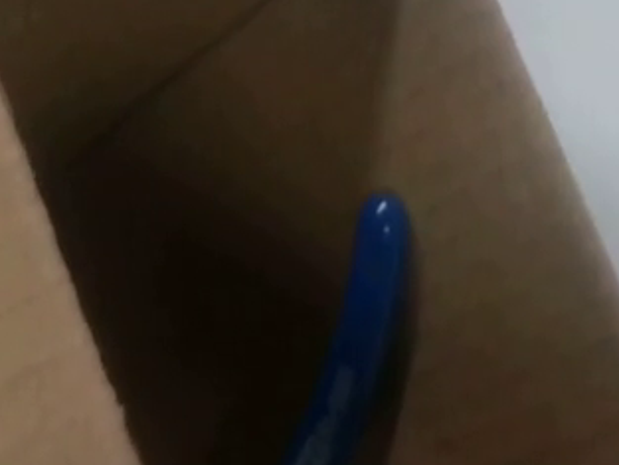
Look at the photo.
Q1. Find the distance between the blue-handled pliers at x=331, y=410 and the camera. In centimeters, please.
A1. Somewhere near 21.9 cm.

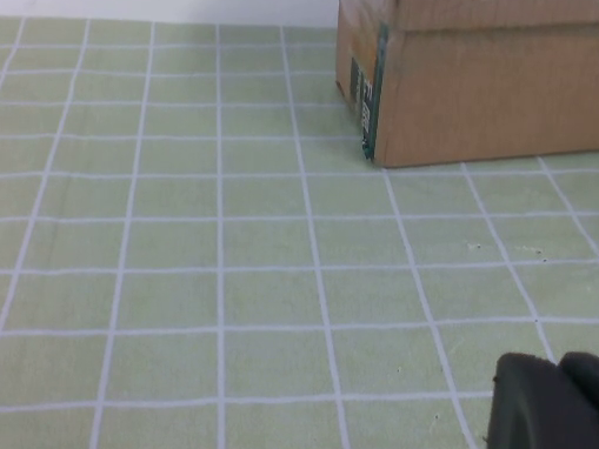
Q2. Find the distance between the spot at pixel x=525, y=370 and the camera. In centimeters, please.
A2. Somewhere near 10.3 cm.

